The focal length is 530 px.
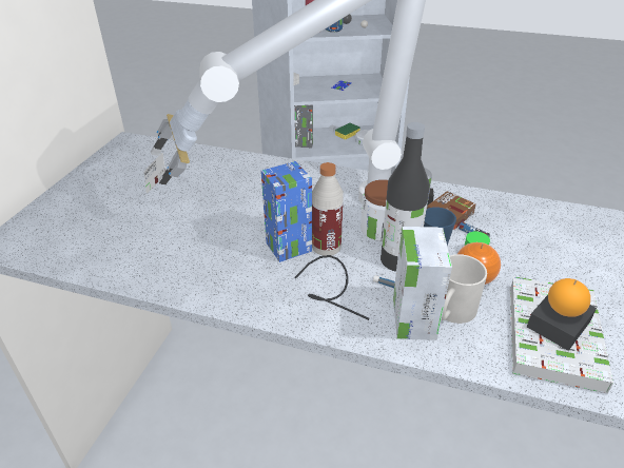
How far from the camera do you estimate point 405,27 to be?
98.1 cm

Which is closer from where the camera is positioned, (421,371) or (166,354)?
(421,371)

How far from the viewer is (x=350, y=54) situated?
2.14m

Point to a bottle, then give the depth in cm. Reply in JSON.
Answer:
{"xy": [327, 212], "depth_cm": 102.2}

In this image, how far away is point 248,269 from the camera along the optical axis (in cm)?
106.0

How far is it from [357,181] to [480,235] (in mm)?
357

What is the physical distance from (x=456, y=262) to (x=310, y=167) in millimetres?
537

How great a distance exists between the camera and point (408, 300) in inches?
33.88

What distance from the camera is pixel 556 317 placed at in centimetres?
87.2

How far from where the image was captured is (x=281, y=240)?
3.426ft

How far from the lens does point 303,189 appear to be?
995 millimetres

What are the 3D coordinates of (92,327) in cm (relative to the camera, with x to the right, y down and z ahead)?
(-65.2, 27.6, 157.3)

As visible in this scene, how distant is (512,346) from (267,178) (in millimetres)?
524

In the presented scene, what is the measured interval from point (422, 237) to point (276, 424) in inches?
44.07

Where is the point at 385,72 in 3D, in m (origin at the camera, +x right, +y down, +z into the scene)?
(0.147, -0.325, 1.052)

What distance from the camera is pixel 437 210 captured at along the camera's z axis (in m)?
1.07

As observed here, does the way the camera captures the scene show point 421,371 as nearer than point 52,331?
Yes

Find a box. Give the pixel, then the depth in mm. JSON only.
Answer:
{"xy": [421, 283], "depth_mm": 835}

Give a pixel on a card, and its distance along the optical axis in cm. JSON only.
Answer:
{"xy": [154, 172], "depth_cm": 110.0}
